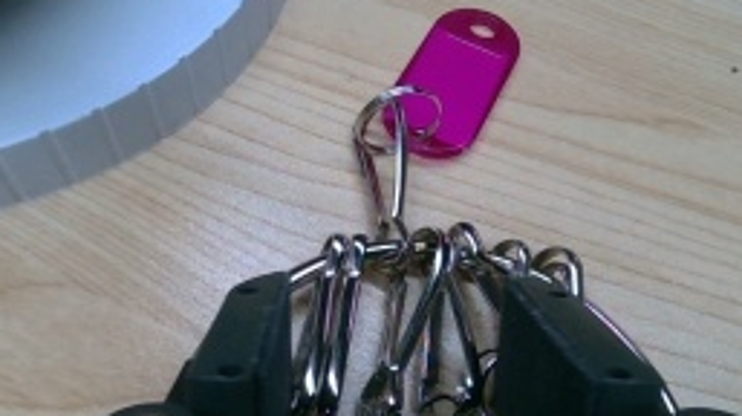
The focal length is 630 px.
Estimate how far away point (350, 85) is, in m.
0.143
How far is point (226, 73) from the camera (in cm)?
13.7
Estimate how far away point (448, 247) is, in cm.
12.6
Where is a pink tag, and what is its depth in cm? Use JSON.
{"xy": [466, 53], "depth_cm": 14.7}
